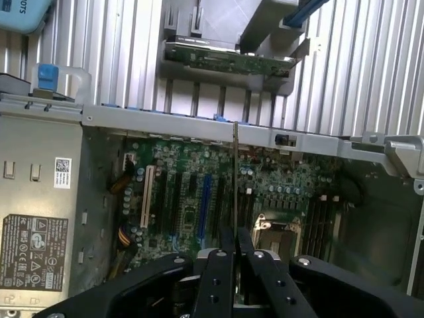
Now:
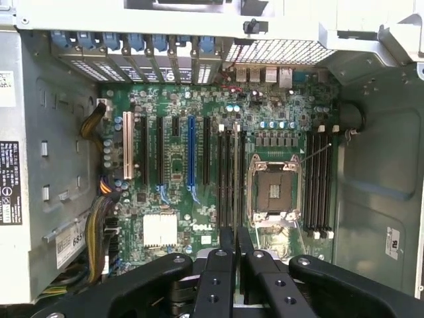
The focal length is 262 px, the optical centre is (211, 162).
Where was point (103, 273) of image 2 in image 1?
hidden
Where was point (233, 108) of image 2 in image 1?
[247, 172]
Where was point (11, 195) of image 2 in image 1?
[55, 264]
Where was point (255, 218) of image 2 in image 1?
hidden
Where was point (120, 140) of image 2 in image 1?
[140, 190]
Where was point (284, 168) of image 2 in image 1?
[285, 228]
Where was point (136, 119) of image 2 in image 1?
[158, 173]
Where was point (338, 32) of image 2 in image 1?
[352, 143]
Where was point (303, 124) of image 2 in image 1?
[307, 190]
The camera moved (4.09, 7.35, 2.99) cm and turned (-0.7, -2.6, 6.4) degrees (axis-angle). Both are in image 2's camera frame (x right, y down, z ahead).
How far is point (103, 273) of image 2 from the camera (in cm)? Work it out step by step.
In image 1: hidden, so can't triangulate
Estimated depth ≈ 30.4 cm
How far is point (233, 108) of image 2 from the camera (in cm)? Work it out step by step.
In image 1: (247, 172)
Lens distortion: small
With the camera's turn undone = (247, 172) rotated by (0.7, 2.6, -6.4) degrees = (260, 164)
Shift in y = 164 - 108 = 56 px
Pixels from centre = 164 - 162 = 2 px
Depth = (focal length × move down - pixels from centre × move ahead) / shift = (262 × 7.35 - 2 × 2.99) / 56 = (1925.7 - 5.98) / 56 = 1919.72 / 56 = 34.3 cm
